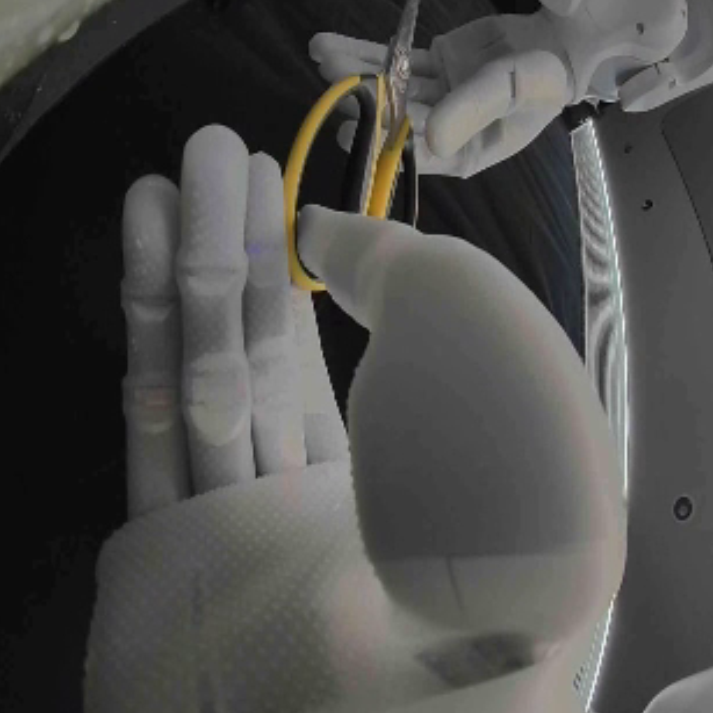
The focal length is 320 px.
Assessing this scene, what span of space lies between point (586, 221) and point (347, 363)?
6.314 feet

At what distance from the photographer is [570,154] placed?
1.854 metres

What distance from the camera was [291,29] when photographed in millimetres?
577

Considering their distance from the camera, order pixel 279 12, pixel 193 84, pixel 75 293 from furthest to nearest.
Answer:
pixel 279 12 → pixel 193 84 → pixel 75 293

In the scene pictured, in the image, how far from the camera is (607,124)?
1665 mm

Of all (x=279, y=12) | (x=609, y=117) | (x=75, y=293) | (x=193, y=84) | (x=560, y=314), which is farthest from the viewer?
(x=609, y=117)

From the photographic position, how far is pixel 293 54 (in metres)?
0.573

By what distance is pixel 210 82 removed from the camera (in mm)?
457

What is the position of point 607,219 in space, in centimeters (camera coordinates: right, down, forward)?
(155.2, -62.8, 148.1)

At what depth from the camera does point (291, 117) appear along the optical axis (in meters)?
0.555

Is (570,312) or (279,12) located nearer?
(279,12)

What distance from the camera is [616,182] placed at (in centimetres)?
148.6

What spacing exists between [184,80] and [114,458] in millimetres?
520

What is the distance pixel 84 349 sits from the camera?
1.092 feet

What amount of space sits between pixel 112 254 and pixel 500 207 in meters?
1.146

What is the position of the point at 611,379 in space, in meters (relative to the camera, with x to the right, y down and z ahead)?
(1.197, 0.123, 1.193)

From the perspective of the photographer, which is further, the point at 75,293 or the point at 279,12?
the point at 279,12

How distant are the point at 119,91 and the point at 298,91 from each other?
0.367 m

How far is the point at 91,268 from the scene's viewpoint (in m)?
0.342

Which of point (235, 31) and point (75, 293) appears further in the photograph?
point (235, 31)

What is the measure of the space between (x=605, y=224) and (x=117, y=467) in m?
2.289

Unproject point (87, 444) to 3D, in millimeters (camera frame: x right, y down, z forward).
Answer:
(-357, 106, 327)

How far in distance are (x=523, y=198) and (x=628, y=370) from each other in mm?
821
